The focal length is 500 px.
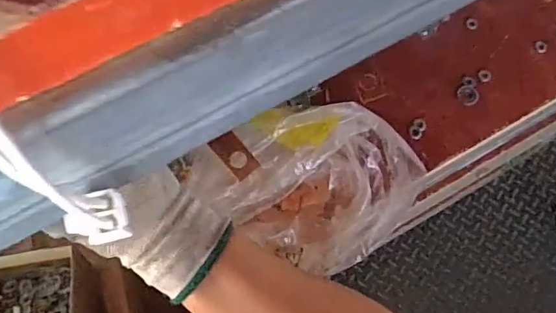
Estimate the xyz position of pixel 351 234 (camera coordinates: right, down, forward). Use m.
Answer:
(0.062, 0.067, 0.422)

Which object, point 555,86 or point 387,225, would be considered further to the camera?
point 555,86

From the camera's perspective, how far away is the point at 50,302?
38.9cm

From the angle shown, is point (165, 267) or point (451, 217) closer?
point (165, 267)

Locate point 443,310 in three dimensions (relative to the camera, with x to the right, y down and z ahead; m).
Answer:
(0.451, 0.419, 1.351)

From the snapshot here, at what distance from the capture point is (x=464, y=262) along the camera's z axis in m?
1.399

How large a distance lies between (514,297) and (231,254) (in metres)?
1.289

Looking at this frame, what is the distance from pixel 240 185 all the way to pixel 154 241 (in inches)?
3.55

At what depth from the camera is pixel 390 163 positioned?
43.7 centimetres

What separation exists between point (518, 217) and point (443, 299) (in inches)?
12.99

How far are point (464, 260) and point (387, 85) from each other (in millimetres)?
1046

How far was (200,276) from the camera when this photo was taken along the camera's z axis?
31.7 cm

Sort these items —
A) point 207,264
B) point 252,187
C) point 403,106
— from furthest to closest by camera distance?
1. point 403,106
2. point 252,187
3. point 207,264

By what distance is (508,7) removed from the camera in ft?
1.785

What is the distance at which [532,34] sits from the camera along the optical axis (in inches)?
21.02

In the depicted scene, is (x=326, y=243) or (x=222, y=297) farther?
(x=326, y=243)

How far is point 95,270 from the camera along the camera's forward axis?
0.390 m

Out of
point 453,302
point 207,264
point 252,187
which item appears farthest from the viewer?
point 453,302

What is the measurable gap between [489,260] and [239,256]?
1253 mm

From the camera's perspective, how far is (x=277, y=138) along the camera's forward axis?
392 millimetres

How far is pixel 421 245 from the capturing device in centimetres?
139.9

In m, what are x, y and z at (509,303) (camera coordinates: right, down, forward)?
(0.638, 0.405, 1.364)

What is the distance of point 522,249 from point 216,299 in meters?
1.318
